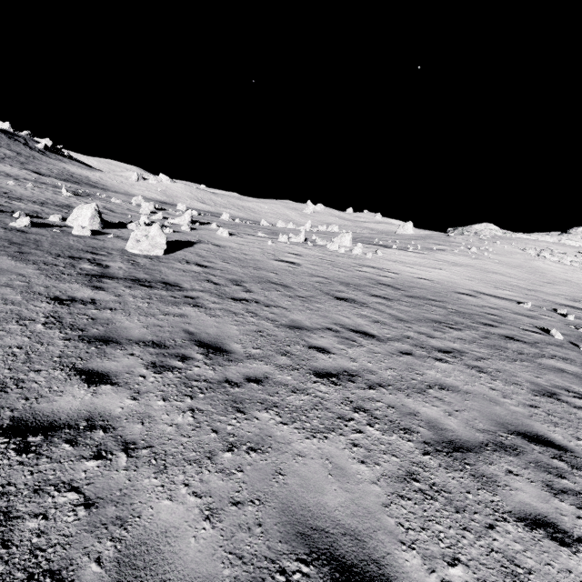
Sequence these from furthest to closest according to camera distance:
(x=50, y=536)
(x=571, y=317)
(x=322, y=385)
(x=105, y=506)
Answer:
(x=571, y=317) > (x=322, y=385) > (x=105, y=506) > (x=50, y=536)

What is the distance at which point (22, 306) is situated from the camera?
5699 millimetres

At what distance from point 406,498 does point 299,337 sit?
3.97m

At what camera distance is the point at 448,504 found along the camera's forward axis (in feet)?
10.6

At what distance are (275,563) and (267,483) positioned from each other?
0.72 metres

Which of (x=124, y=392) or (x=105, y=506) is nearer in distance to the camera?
(x=105, y=506)

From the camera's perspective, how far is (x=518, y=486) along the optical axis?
369 cm

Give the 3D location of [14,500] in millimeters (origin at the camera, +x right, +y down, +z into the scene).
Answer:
(-2303, 1743, 2420)

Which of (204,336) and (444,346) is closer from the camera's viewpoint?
(204,336)

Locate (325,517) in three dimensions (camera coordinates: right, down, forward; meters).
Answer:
(0.33, 2.19, 2.81)

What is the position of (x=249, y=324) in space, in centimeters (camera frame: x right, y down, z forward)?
(-100, 80, 705)

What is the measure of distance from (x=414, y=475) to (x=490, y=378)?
4349mm

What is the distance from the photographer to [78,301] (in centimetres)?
641

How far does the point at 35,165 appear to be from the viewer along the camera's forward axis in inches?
2387

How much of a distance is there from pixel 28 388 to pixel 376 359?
5.93 meters

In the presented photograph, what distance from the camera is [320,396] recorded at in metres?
4.71

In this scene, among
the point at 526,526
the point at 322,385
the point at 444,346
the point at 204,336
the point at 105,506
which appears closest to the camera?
the point at 105,506

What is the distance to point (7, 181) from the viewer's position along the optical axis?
95.4 ft

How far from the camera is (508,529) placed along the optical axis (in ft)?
10.1

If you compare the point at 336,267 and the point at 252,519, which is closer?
the point at 252,519

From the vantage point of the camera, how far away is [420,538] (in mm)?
2803

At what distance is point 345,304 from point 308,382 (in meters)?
5.60

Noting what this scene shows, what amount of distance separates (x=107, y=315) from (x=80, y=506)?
4319mm
